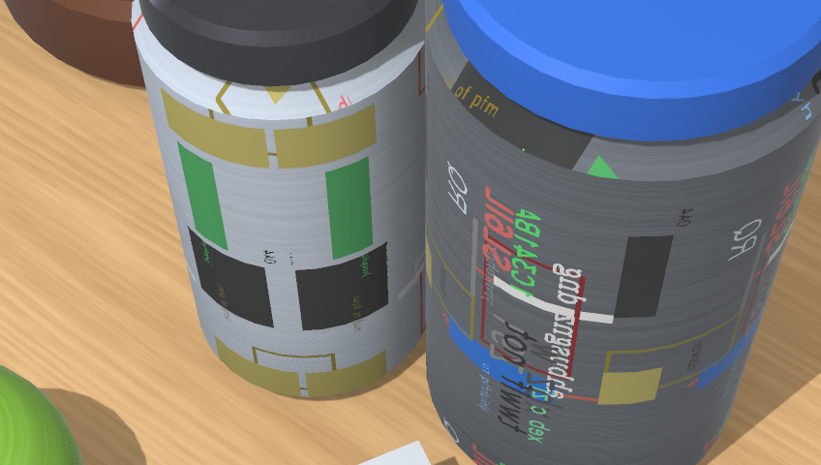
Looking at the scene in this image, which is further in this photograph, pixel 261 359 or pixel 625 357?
pixel 261 359

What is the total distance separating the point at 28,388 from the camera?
13.49 inches

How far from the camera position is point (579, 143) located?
263 millimetres

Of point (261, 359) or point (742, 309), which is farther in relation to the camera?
point (261, 359)

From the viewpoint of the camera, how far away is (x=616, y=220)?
0.895ft

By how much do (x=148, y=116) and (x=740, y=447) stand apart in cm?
18.9

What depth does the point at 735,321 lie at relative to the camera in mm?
316

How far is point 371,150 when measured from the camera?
12.29 inches

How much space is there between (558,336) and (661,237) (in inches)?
1.59

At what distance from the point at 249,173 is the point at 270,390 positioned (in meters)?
0.090

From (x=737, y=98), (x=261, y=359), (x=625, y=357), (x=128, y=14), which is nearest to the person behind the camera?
(x=737, y=98)

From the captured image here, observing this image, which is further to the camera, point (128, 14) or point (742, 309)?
point (128, 14)

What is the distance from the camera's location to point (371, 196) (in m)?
0.324

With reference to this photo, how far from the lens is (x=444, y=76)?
0.906 feet

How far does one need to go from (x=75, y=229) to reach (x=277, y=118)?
0.144 meters

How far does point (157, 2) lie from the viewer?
288mm

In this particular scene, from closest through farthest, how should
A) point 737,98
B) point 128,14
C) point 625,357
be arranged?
1. point 737,98
2. point 625,357
3. point 128,14

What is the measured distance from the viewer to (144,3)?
0.961ft

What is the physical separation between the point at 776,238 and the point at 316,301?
0.105 meters

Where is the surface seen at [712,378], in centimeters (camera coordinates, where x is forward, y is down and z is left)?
(33.2, 3.1, -6.5)

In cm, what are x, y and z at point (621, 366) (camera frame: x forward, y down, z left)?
(31.4, 2.7, -4.3)

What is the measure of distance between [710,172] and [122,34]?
0.214 meters

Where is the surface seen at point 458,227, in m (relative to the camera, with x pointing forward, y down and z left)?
(0.304, -0.001, -0.009)
